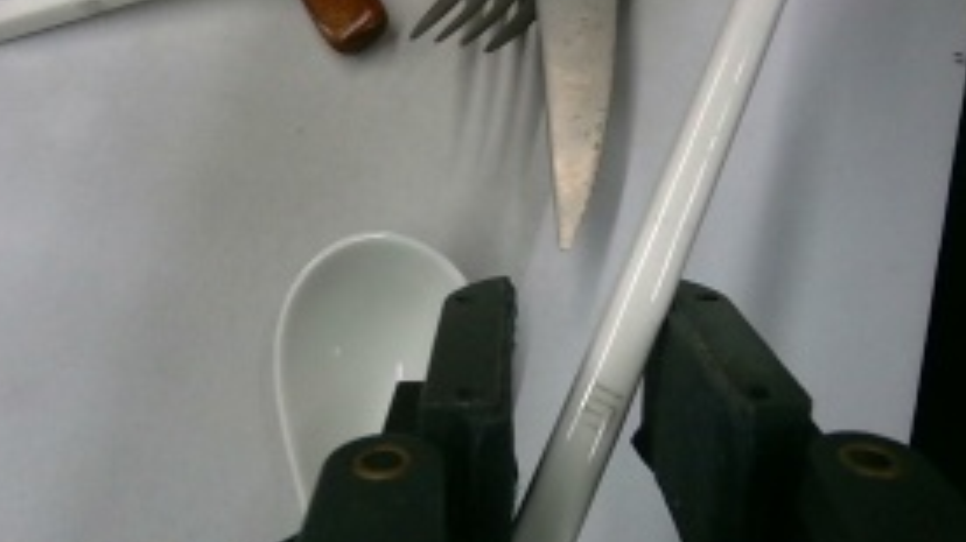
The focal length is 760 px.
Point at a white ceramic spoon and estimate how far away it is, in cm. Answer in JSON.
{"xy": [355, 330], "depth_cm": 15.0}
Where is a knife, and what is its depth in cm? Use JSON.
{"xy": [575, 33], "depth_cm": 16.2}
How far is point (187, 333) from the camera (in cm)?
16.7
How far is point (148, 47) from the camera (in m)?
0.185
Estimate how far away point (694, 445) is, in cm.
8.1
